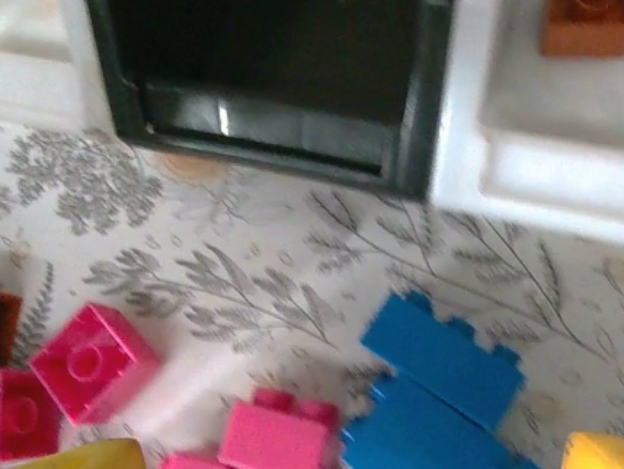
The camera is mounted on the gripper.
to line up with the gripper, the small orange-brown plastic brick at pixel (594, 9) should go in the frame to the left.
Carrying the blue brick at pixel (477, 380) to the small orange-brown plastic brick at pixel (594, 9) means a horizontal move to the right in the frame.
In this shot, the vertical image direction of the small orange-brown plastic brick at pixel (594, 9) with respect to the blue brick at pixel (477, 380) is up.
